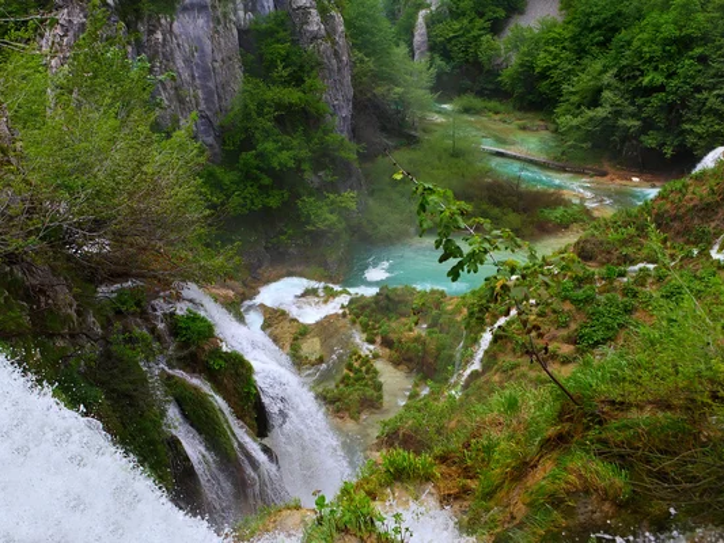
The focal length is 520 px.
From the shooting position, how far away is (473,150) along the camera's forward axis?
28108 mm

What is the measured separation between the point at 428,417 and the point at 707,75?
24.0m

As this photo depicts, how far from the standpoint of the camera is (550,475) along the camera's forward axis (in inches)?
149

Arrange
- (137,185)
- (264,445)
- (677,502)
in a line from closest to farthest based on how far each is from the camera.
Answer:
(677,502)
(137,185)
(264,445)

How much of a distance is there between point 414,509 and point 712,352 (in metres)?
2.74

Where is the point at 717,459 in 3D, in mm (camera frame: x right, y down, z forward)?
(2023, 1070, 3024)

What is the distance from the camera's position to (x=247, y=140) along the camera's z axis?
19.8 m

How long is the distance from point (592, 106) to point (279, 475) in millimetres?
28447

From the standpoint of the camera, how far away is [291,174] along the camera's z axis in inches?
814

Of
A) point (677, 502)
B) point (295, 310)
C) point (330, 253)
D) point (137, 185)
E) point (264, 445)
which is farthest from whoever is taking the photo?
point (330, 253)

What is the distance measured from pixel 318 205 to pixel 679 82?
18.0m

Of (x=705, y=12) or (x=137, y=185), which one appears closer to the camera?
(x=137, y=185)

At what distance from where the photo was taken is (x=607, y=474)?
11.6ft

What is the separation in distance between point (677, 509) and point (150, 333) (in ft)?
22.4

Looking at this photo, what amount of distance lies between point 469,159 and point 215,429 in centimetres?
2302

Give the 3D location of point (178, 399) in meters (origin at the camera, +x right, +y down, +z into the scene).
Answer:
(-2.56, 1.79, 7.25)

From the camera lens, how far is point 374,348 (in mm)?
14472

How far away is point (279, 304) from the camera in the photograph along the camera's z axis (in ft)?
56.1

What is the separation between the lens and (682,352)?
3202 millimetres

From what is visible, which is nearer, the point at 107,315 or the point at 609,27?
the point at 107,315

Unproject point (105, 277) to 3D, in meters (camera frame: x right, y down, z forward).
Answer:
(-3.77, 0.09, 7.60)

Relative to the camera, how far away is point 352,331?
598 inches

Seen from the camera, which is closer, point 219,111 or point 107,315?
point 107,315
